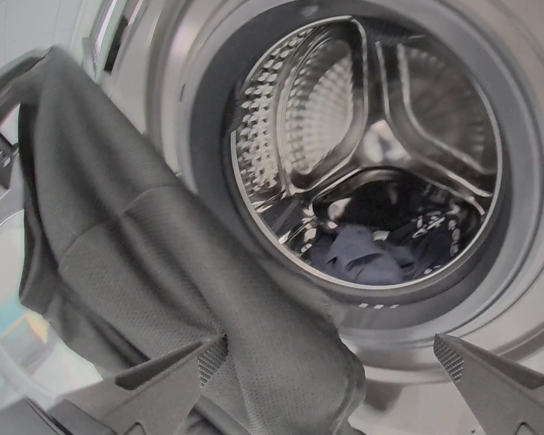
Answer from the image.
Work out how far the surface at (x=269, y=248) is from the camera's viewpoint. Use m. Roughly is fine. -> about 0.33 m
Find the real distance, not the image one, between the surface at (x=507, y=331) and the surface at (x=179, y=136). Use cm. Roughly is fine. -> about 37 cm
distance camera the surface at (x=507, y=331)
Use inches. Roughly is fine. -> about 4 in
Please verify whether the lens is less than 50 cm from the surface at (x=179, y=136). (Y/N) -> Y
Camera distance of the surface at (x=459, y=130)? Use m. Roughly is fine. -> about 0.28 m
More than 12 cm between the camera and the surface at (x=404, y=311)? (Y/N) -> Y
